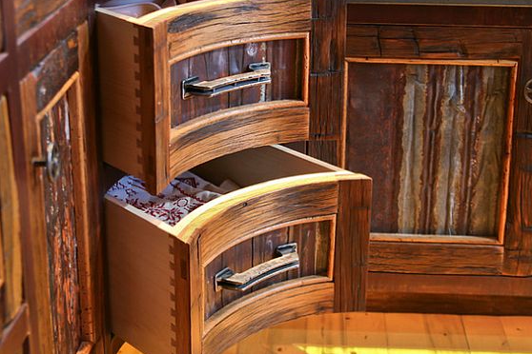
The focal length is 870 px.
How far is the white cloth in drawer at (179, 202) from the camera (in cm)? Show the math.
Opposite edges: (106, 195), (237, 186)
Physical size ≈ 20.7 cm
Size in the image = √((237 − 106)² + (195 − 186)²) = 131 px
Depth = focal length × physical size ÷ size in the image = 870 × 20.7 ÷ 131 = 137.5 cm
